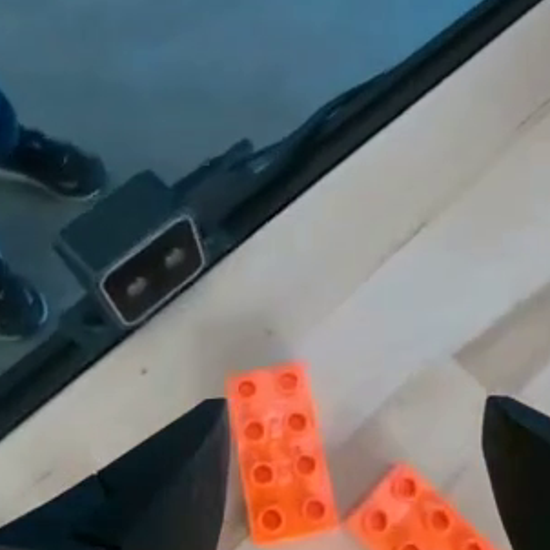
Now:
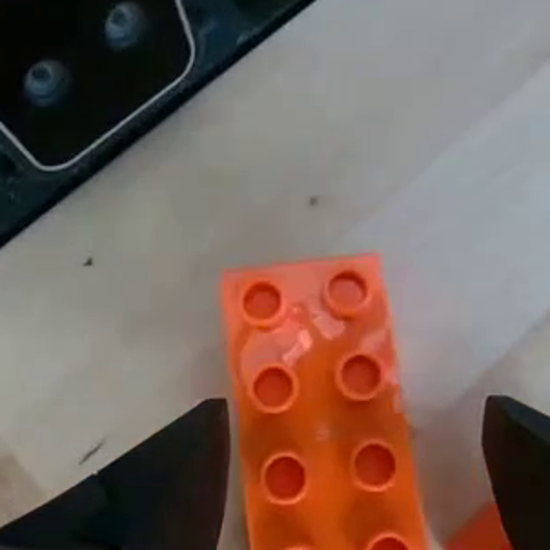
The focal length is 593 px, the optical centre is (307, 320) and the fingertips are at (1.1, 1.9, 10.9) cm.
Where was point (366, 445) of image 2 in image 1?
[301, 456]
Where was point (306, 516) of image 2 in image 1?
[274, 492]
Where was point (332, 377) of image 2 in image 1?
[283, 426]
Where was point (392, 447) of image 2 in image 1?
[314, 456]
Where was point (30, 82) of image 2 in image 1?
[129, 287]
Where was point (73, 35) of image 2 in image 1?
[151, 265]
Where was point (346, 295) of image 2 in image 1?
[288, 385]
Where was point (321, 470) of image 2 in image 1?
[280, 470]
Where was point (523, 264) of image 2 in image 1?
[380, 367]
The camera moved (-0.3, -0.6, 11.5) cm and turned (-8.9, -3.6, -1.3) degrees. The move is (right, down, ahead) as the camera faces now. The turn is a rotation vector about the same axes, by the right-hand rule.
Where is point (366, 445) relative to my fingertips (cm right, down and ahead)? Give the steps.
In image 1: (301, 456)
Lens distortion: small
Without the rotation = (301, 456) rotated by (8.9, 3.6, 1.3) degrees = (336, 362)
Parallax in y = 362 - 445 = -83 px
Pixels from centre = 362 - 320 = 42 px
Depth = (focal length * move down - pixels from centre * move ahead) / parallax = (593 * (-0.6) - 42 * 11.5) / (-83) = (-355.8 - 483) / (-83) = -838.8 / (-83) = 10.1 cm
Right of the camera = (x - centre x) * depth / focal length = (366 - 307) * 10.1 / 593 = 1.0 cm
Down from the camera = (y - centre y) * depth / focal length = (445 - 320) * 10.1 / 593 = 2.1 cm
Offset = (right, down, depth) - fingertips = (1.0, 2.1, 10.1) - (1.1, 1.9, 10.9) = (-0.1, 0.2, -0.8) cm
Is that point where the fingertips would close? yes
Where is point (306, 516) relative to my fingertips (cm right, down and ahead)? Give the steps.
In image 1: (274, 492)
Lens distortion: small
Without the rotation = (274, 492) rotated by (8.9, 3.6, 1.3) degrees = (309, 395)
Parallax in y = 395 - 516 = -121 px
Pixels from centre = 395 - 320 = 75 px
Depth = (focal length * move down - pixels from centre * move ahead) / parallax = (593 * (-0.6) - 75 * 11.5) / (-121) = (-355.8 - 862.5) / (-121) = -1218.3 / (-121) = 10.1 cm
Right of the camera = (x - centre x) * depth / focal length = (306 - 307) * 10.1 / 593 = 0.0 cm
Down from the camera = (y - centre y) * depth / focal length = (516 - 320) * 10.1 / 593 = 3.3 cm
Offset = (right, down, depth) - fingertips = (0.0, 3.3, 10.1) - (1.1, 1.9, 10.9) = (-1.1, 1.4, -0.8) cm
Is that point where the fingertips would close? maybe
